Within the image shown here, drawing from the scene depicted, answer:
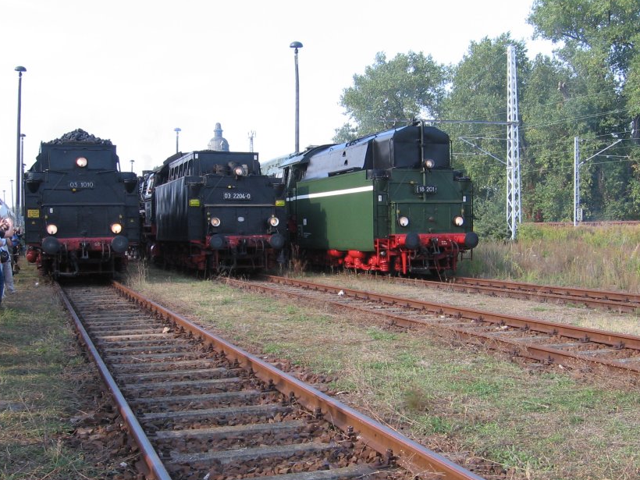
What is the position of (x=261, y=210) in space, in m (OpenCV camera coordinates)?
(-1.60, -0.80, 19.31)

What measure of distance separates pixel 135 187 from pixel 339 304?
867cm

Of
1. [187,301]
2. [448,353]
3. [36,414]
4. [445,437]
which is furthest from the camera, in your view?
[187,301]

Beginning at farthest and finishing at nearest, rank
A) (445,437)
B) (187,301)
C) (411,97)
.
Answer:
1. (411,97)
2. (187,301)
3. (445,437)

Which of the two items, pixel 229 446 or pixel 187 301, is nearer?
pixel 229 446

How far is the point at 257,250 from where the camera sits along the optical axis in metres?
19.4

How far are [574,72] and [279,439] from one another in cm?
4974

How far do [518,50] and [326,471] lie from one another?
6024 cm

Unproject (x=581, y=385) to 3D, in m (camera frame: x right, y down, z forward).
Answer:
(2.41, 1.35, 6.46)

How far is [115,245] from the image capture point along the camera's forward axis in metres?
17.8

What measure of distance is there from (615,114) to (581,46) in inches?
236

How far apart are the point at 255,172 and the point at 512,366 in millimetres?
13164

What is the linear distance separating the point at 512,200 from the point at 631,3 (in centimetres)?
2744

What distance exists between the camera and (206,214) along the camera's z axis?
18751 millimetres

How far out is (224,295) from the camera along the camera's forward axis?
49.0ft

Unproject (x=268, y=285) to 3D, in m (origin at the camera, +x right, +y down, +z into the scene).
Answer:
(-1.23, 1.09, 17.08)

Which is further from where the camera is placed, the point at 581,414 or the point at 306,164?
the point at 306,164

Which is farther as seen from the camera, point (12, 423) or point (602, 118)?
point (602, 118)

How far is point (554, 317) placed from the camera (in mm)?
10731

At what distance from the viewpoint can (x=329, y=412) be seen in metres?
5.51

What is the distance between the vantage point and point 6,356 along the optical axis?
8.49 metres

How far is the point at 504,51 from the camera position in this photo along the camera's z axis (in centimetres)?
5839

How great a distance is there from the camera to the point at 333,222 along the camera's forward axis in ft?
61.1
